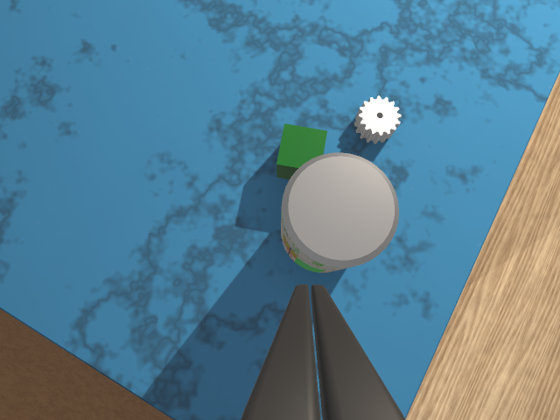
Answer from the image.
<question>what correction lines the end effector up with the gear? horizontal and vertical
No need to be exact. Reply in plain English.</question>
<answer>8 cm to the right and 1 cm up in the tool frame.</answer>
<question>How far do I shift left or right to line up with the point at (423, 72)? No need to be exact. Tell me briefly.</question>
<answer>Estimate: 13 cm to the right.</answer>
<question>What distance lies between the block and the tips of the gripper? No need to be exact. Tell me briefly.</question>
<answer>20 cm, roughly.</answer>
